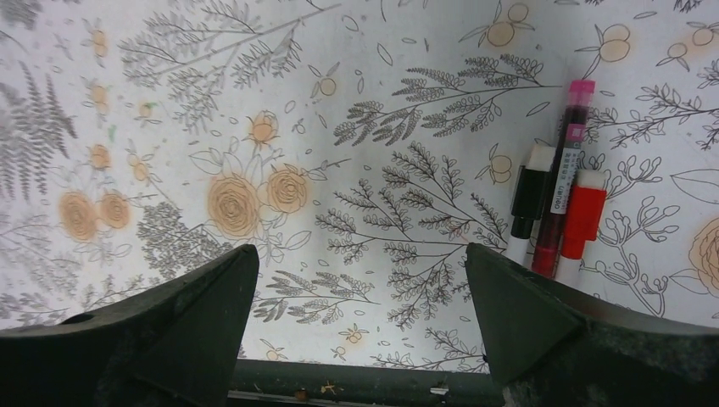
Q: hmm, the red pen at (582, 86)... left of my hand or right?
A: Right
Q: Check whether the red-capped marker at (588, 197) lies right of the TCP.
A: Yes
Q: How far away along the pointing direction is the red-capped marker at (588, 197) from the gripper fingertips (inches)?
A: Approximately 0.9 inches
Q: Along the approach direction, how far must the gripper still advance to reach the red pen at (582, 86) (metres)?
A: Approximately 0.058 metres
